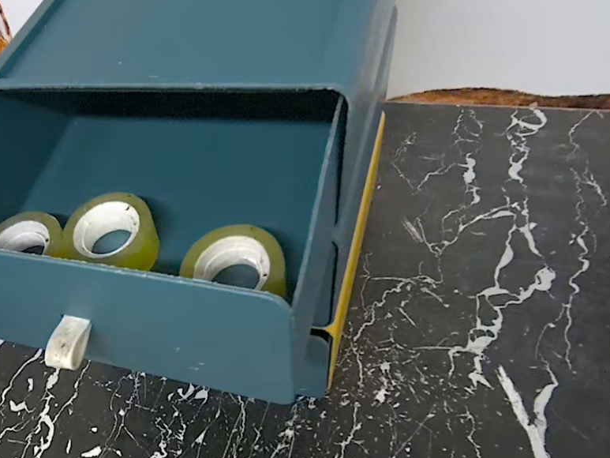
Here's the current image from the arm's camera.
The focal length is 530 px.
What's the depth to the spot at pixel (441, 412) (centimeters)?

37.8 centimeters, roughly.

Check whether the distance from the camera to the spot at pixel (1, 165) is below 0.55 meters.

Yes.

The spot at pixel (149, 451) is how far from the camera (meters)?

Maybe 0.352 meters.

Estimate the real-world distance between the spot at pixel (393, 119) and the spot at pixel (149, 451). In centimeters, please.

They're about 37.9 centimeters apart.

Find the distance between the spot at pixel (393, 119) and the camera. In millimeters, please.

581 millimeters or so.

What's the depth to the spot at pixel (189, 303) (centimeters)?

About 17.9 centimeters.

